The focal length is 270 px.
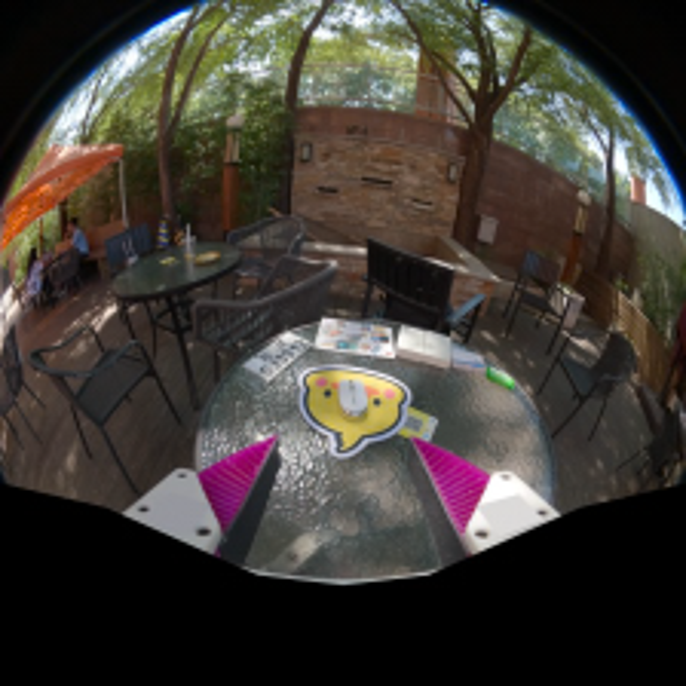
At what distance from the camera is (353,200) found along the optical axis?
3703mm

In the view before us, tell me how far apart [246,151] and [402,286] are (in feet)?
10.43

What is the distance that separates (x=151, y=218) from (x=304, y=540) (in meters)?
5.03

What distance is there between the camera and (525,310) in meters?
2.97

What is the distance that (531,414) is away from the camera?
0.54m

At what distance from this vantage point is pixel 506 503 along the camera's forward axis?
2.82 inches

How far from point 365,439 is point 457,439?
0.19 meters

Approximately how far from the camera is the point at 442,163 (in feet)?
10.48

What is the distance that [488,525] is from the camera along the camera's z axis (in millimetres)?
63

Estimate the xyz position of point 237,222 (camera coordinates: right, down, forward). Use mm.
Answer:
(-1501, -1698, 3310)

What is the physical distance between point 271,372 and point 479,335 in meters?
2.23

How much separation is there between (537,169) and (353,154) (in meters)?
3.35

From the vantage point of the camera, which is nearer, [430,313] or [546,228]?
[430,313]

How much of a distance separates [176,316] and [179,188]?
3577 mm

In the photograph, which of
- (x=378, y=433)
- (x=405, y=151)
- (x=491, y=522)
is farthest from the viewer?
(x=405, y=151)

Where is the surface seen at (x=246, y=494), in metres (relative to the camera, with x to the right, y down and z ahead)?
(-0.039, 0.061, 0.090)

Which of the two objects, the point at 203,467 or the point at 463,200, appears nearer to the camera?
the point at 203,467

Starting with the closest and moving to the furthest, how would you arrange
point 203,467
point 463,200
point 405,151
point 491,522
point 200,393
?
point 491,522, point 203,467, point 200,393, point 405,151, point 463,200

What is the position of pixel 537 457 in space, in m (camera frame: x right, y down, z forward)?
(0.432, 0.258, 0.433)

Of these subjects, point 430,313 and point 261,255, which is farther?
point 261,255

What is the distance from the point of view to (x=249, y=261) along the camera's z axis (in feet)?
6.97

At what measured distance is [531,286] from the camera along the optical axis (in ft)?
10.56

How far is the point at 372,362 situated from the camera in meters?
0.66
